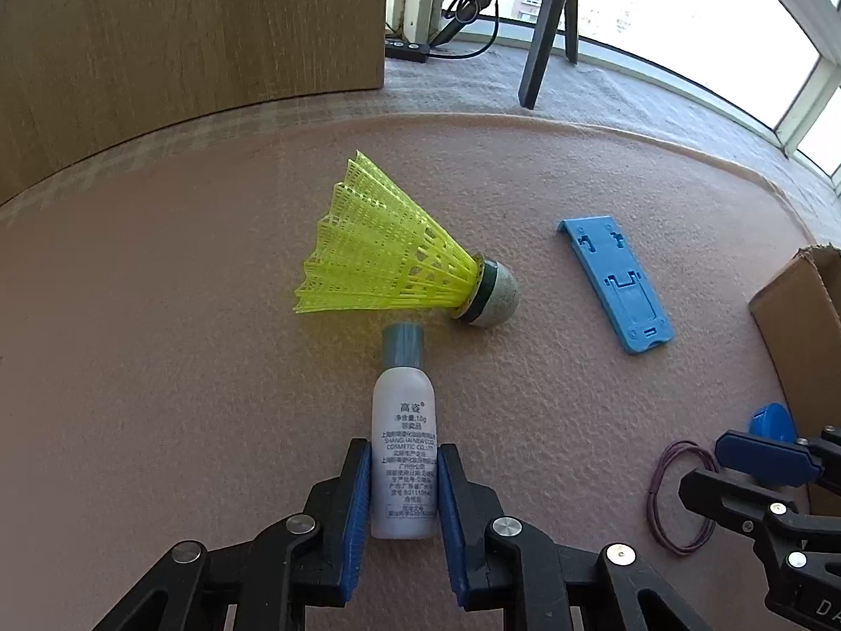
From this photo, how wide is the small white bottle seen at x=402, y=420? Measure in metres.

Measured across, the small white bottle seen at x=402, y=420 comes to 0.020m.

What does the small white bottle seen at x=402, y=420 measure lengthwise? Measure in metres.

Along its longest axis, the small white bottle seen at x=402, y=420 measures 0.072m.

Camera-to-yellow shuttlecock seen at x=382, y=253 range? Measure in metres.

Looking through the camera, the yellow shuttlecock seen at x=382, y=253 is about 0.114m away.

How far off is the small white bottle seen at x=402, y=420 from whoever took this picture? Measure in metres.

The small white bottle seen at x=402, y=420 is at a depth of 0.115m.

Estimate the real-world distance between the small white bottle seen at x=402, y=420 and the yellow shuttlecock seen at x=382, y=253. Measure in metres.

The Euclidean distance from the small white bottle seen at x=402, y=420 to the yellow shuttlecock seen at x=382, y=253 measures 0.052m.

